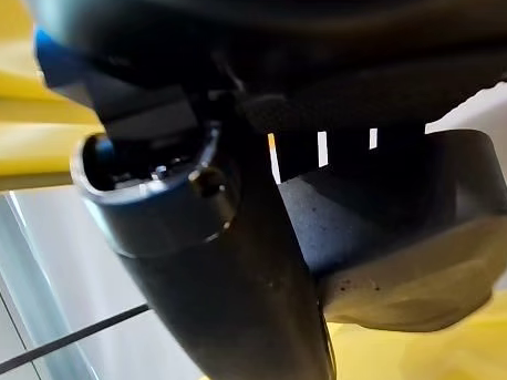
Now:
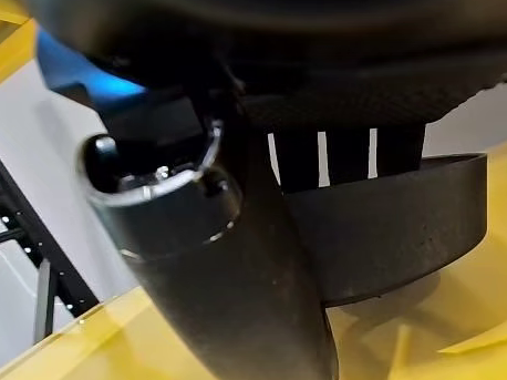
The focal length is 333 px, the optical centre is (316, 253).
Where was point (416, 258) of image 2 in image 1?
moved
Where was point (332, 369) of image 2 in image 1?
on the gripper
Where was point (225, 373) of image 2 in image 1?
on the gripper
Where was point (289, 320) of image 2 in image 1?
on the gripper
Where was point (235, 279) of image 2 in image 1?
on the gripper
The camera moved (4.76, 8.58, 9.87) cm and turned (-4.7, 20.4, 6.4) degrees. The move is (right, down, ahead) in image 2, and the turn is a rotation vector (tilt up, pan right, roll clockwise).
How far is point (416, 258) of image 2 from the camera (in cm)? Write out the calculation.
Same point in image 1: it moved, so can't triangulate
Estimated depth ≈ 8.1 cm
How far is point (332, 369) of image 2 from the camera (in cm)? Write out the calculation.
Same point in image 1: it moves with the camera, so can't triangulate
Estimated depth ≈ 7.8 cm
